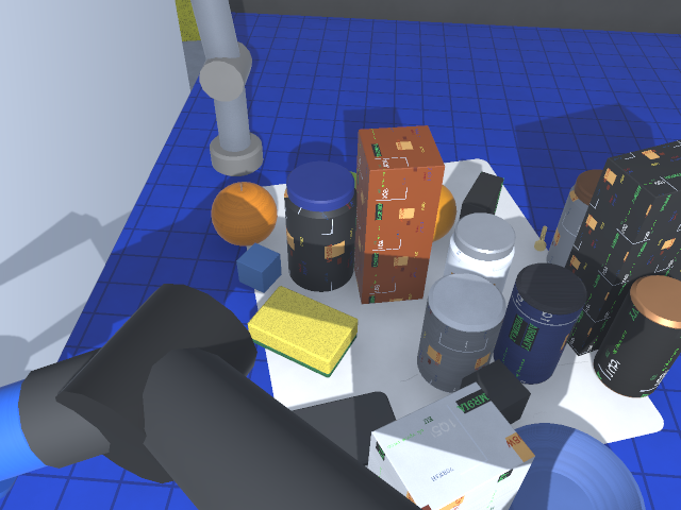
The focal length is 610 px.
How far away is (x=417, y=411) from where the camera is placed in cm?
42.3

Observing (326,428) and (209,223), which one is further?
(209,223)

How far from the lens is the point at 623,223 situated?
55.4 cm

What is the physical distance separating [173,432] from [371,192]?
0.37m

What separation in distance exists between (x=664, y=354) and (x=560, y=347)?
93 mm

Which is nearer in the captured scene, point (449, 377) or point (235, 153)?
point (449, 377)

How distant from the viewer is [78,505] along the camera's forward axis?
0.54m

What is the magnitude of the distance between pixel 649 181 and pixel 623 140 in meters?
0.50

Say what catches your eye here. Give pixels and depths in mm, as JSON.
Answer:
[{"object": "box", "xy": [395, 211], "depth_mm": 621}, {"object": "block", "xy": [259, 268], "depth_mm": 705}, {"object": "can", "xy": [540, 321], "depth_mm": 569}]

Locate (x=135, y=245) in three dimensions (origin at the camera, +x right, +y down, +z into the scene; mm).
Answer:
(-262, -12, 781)

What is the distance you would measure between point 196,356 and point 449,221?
0.49 meters

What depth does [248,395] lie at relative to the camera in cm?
28.4

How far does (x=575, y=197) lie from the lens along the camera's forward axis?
685 mm

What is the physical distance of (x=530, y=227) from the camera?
81.9cm

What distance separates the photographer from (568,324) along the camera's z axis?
57.2 centimetres

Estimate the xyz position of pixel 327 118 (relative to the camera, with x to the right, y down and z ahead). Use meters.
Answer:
(-0.022, -0.225, 1.004)

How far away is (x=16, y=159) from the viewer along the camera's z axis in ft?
2.51

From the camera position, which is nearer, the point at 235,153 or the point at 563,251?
the point at 563,251
